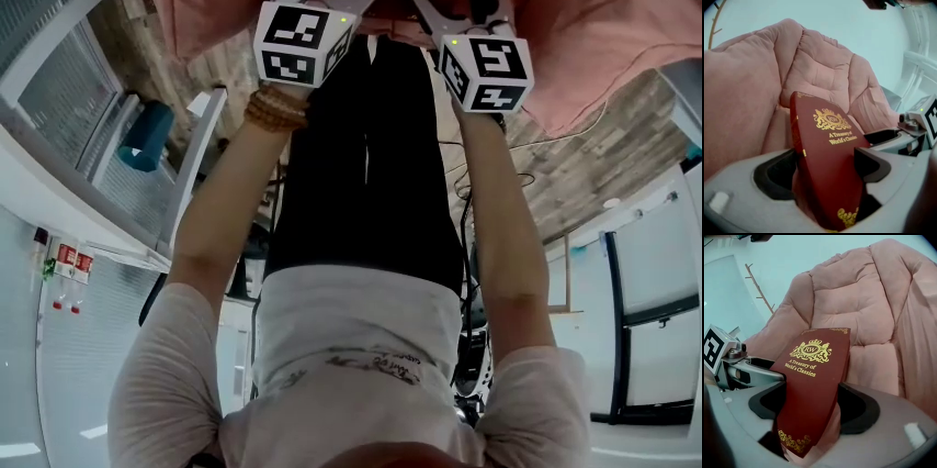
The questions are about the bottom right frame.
1. Depth reading at the pink seat at x=859, y=304? [m]
Roughly 0.227 meters from the viewpoint.
2. Where along the depth axis is point x=773, y=307, counting from the camera? [m]
I'd estimate 0.807 meters.
3. What's the camera's distance to point x=855, y=380? [m]
Approximately 0.167 meters.
4. delta depth point x=871, y=345 vs point x=874, y=355? [m]
Estimated 0.035 meters.
5. depth of point x=819, y=323
[m]
Estimated at 0.324 meters.
6. Find the real distance, not the image one, between point x=812, y=328 and the pink seat at x=859, y=304. [m]
Just about 0.244 meters.
7. how far apart point x=773, y=307 and point x=855, y=380
[m]
~1.288 meters
8. Depth check: which is nearer the camera, point x=855, y=311 or point x=812, y=328?
I'd say point x=855, y=311.
